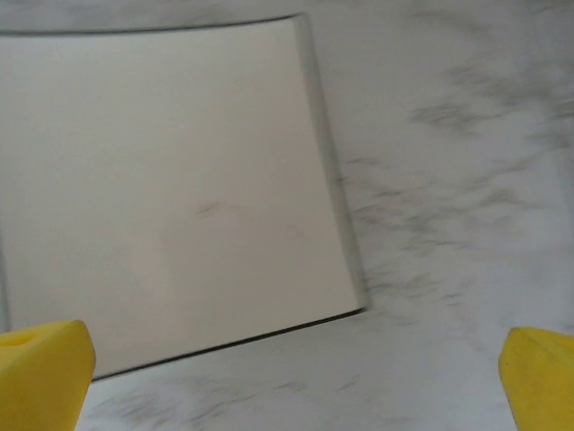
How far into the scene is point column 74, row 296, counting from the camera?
about 25.0 cm
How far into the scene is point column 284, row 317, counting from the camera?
about 27.9 cm
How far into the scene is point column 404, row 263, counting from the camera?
about 30.9 cm
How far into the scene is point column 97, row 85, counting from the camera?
about 27.5 cm
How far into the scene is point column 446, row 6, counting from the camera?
about 36.1 cm
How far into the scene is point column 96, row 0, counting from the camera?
about 28.5 cm
